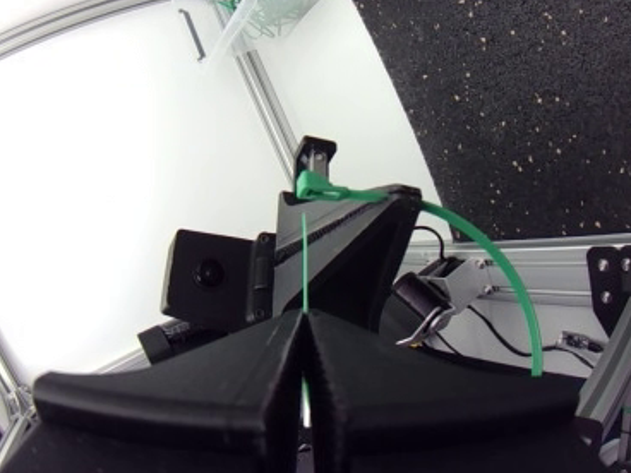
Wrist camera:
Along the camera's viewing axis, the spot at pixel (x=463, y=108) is 43.1 centimeters out.
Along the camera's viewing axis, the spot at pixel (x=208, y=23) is 76.9 centimeters out.
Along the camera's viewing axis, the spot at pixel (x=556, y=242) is 38.9 centimeters out.
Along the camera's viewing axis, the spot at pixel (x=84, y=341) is 65.6 centimeters out.
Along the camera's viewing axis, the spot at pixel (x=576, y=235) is 37.0 centimeters out.
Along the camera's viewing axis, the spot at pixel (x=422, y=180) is 56.8 centimeters out.
